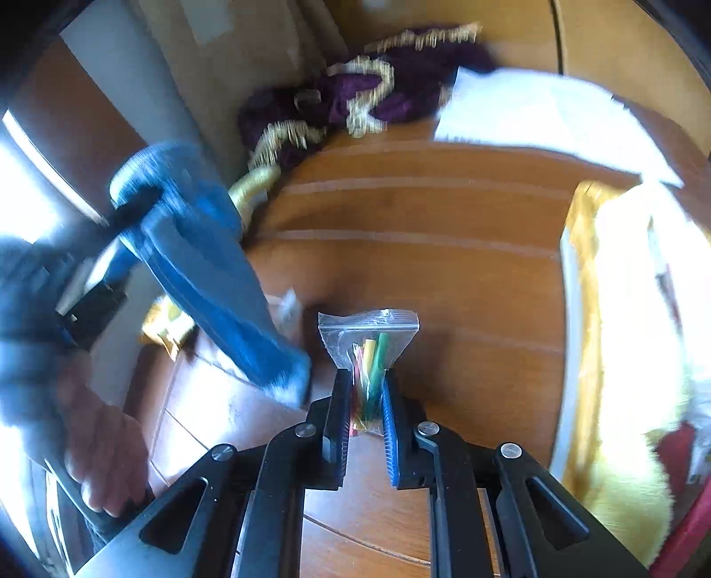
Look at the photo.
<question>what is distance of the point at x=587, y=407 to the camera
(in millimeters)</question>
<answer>66 mm.</answer>
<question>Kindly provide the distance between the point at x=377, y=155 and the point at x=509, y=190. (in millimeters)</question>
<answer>135 mm.</answer>
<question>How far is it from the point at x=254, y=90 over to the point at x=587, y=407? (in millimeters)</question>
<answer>439 mm.</answer>
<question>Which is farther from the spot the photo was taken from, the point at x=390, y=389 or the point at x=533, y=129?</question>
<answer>The point at x=533, y=129.</answer>
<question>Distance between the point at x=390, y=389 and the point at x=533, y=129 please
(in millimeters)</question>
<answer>282 mm.</answer>
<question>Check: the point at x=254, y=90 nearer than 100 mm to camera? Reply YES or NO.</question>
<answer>NO.</answer>
